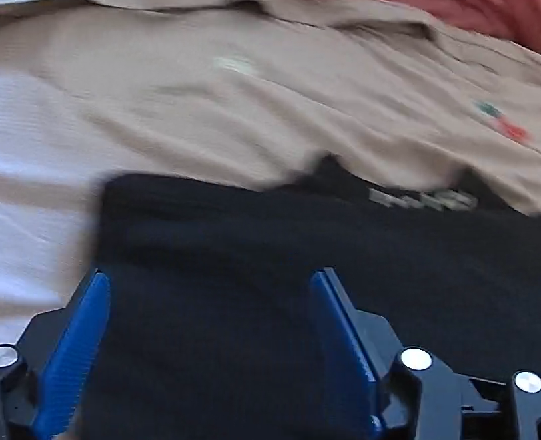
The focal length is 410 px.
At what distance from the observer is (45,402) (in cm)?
6.3

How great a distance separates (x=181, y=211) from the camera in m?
0.209

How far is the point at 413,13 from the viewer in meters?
0.445

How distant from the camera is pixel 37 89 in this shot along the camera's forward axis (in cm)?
27.0

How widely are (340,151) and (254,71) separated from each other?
0.360 feet

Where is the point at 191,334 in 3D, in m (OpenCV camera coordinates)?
(-0.034, 0.052, 0.178)

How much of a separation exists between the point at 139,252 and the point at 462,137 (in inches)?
12.64

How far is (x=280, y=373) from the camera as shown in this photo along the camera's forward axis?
178 millimetres

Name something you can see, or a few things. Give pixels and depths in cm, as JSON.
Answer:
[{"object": "beige strawberry-print sheet", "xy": [141, 99], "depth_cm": 29.4}]

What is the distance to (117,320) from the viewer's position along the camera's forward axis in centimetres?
18.0

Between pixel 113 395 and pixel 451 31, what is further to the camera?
pixel 451 31

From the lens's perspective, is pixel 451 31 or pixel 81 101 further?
pixel 451 31

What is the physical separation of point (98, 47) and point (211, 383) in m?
0.289

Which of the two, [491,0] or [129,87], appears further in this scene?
[491,0]

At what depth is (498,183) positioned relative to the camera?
0.338 m

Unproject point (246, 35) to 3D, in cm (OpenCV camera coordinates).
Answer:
(-2.0, -18.3, 38.2)

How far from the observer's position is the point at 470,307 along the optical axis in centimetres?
22.9
